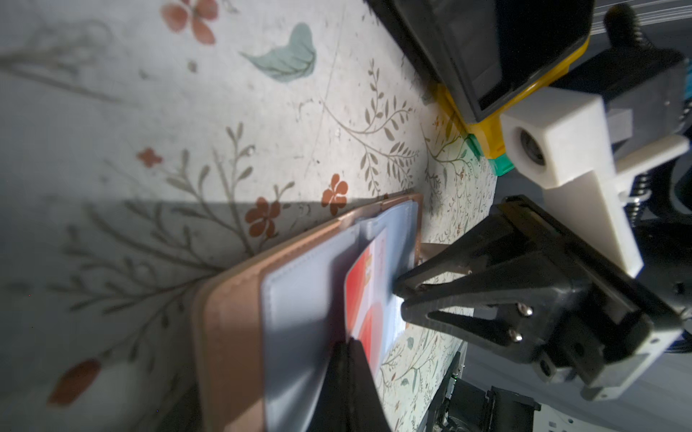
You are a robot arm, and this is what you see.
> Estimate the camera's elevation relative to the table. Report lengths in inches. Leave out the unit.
2.5
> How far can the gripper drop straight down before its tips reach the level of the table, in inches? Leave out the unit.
0.7
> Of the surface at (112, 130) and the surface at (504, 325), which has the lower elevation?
surface at (112, 130)
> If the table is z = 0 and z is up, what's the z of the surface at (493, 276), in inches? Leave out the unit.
2.3
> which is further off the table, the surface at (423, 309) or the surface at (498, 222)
surface at (498, 222)
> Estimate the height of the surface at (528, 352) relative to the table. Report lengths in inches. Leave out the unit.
3.1
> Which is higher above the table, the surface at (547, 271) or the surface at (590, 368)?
surface at (590, 368)
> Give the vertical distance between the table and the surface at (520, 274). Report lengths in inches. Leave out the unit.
2.7
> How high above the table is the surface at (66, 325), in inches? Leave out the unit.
0.0
